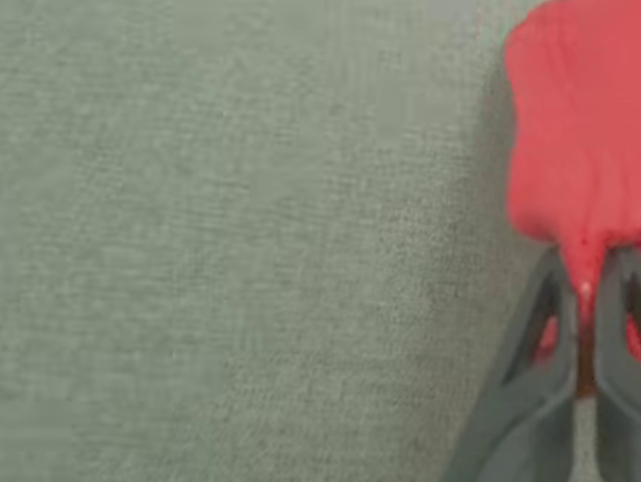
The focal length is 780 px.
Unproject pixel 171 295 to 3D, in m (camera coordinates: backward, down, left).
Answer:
(-0.180, 0.011, 0.029)

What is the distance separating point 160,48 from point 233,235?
0.074 metres

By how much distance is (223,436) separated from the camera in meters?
0.159

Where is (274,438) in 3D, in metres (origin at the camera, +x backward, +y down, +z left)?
(-0.159, 0.037, 0.008)

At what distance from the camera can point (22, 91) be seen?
223 mm

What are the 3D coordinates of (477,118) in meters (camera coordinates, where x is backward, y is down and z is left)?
(-0.220, -0.035, -0.043)

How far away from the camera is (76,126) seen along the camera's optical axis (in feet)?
0.703

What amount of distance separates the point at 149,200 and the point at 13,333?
40 millimetres

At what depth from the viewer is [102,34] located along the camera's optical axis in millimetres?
242

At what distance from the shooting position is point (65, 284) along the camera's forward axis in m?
0.182

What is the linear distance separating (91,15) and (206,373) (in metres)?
0.129

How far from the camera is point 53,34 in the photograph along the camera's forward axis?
24.1cm

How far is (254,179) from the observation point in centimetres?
20.1

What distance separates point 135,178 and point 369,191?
5.3cm

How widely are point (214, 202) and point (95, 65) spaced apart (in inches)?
2.40

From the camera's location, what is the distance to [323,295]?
0.587ft

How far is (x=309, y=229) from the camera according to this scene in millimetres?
192
